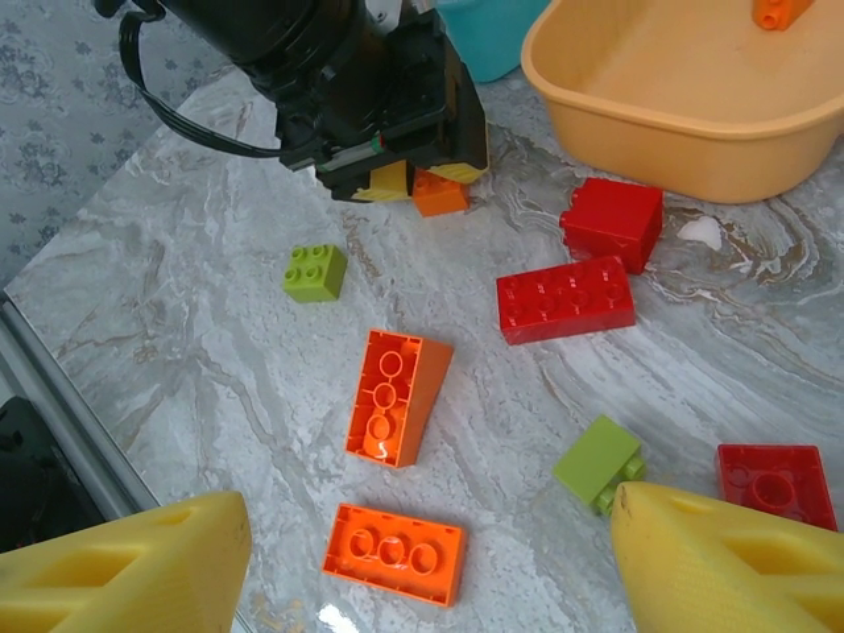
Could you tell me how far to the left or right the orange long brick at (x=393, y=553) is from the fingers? Maybe 14 mm to the left.
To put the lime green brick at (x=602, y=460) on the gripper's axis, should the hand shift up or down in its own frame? The gripper should go down.
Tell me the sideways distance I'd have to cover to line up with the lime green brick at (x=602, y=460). 68 mm to the right, more or less.
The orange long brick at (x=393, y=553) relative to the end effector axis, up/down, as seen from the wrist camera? A correction of 125 mm down.
